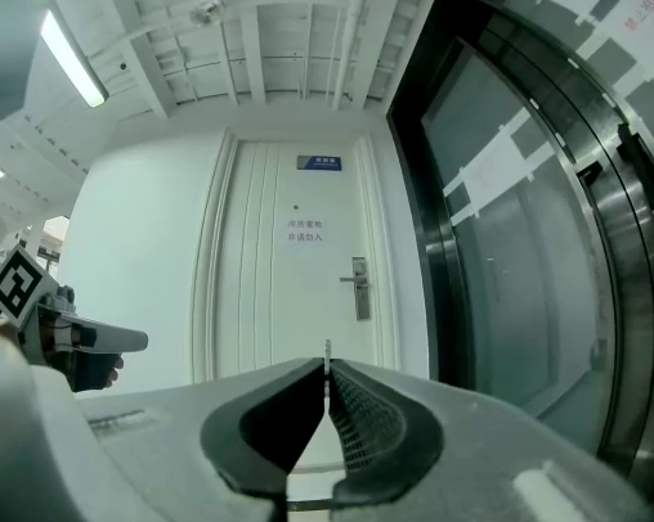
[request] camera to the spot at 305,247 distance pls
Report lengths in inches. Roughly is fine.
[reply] 40
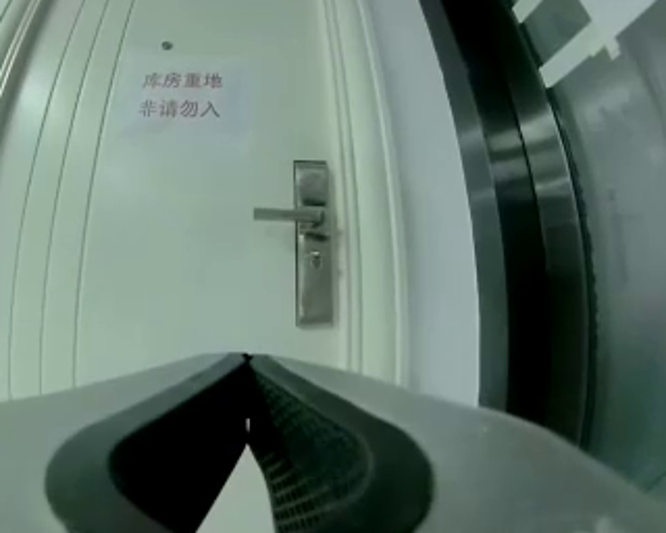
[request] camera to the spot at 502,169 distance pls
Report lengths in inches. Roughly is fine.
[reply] 25
